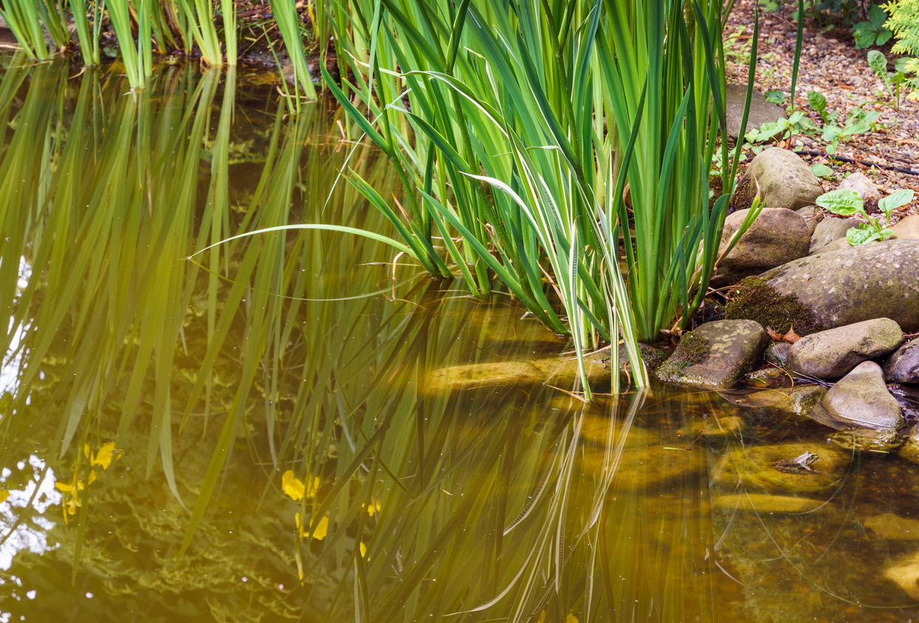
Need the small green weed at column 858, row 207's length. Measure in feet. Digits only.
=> 0.6
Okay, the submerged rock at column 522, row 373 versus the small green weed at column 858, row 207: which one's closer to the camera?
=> submerged rock
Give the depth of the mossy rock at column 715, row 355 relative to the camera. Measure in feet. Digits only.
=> 4.4
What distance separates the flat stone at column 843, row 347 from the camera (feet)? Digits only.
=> 4.3
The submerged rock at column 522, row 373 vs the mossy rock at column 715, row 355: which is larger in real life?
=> submerged rock
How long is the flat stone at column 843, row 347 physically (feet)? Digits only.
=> 0.6
